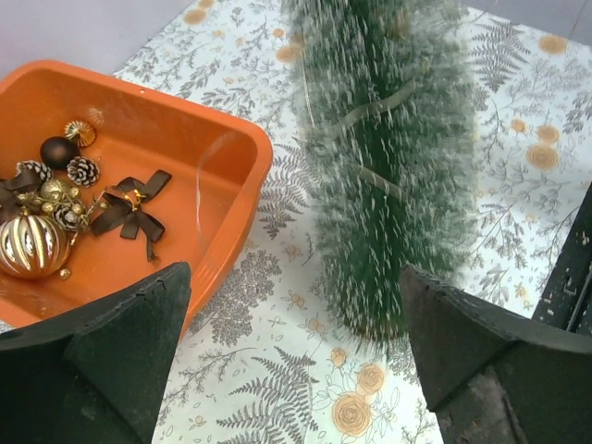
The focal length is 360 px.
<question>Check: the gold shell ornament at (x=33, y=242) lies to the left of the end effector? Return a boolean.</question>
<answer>True</answer>
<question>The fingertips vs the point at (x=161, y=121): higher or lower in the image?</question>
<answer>Lower</answer>
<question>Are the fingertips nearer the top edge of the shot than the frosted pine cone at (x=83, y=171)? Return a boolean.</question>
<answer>False</answer>
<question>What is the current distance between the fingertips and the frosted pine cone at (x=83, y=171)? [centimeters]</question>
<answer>Approximately 43.7 centimeters</answer>
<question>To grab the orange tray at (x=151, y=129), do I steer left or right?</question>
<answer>Left</answer>
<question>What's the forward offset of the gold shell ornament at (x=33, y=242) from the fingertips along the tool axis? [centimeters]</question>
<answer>Approximately 15.9 centimeters</answer>
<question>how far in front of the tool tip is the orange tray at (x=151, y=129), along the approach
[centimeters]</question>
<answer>Approximately 31.7 centimeters</answer>
